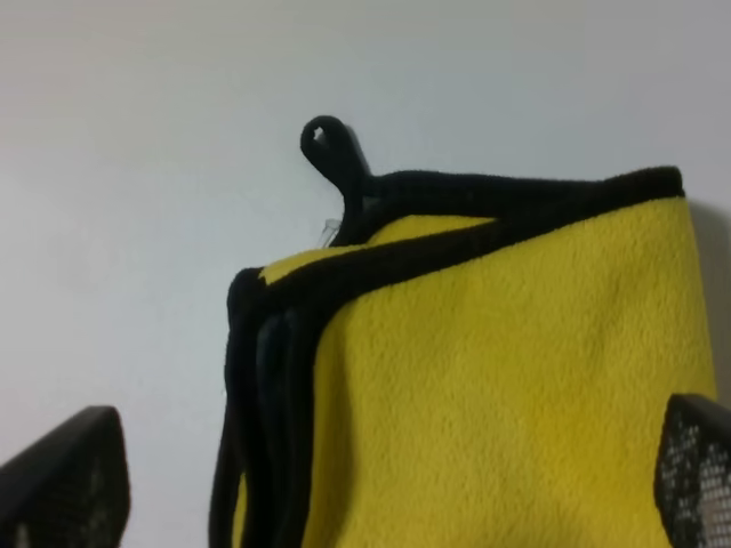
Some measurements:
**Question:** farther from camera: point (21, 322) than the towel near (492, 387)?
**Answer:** yes

